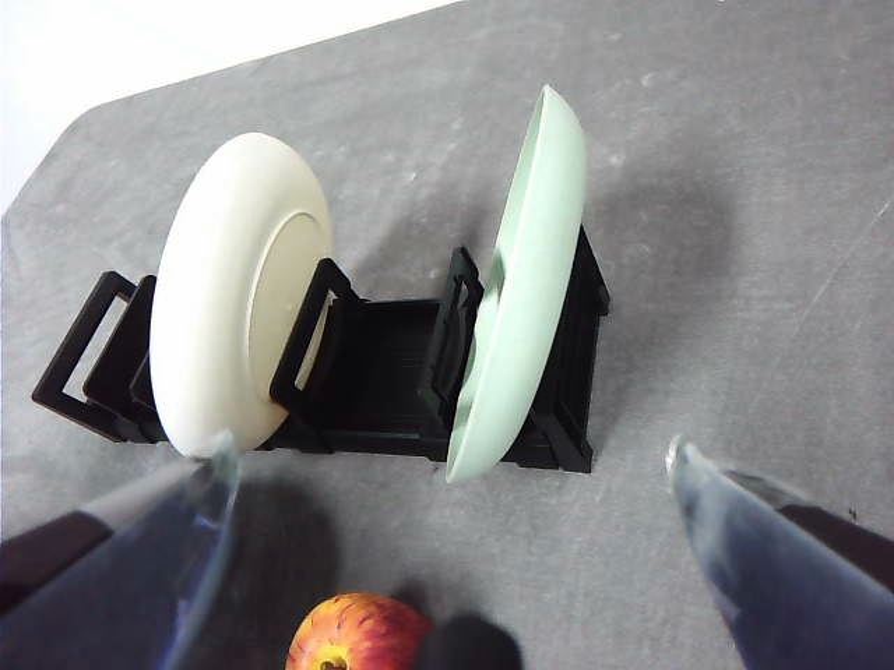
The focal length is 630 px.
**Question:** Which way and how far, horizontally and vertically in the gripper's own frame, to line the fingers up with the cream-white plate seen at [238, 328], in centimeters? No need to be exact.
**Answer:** Left: 11 cm, then down: 4 cm.

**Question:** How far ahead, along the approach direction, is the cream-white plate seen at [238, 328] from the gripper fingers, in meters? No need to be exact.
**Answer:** 0.18 m.

